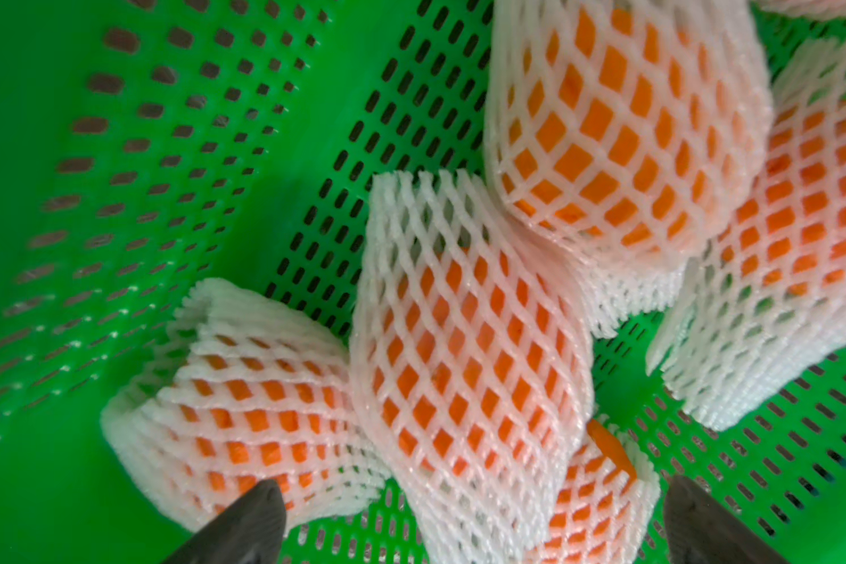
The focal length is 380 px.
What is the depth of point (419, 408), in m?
0.11
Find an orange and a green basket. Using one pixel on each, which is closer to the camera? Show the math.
Orange: pixel (627, 224), depth ≈ 10.0 cm
Green basket: pixel (175, 96), depth ≈ 7.7 cm
Comparison: 7.7 < 10.0
Closer: green basket
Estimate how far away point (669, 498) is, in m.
0.09
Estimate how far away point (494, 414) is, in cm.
10.7
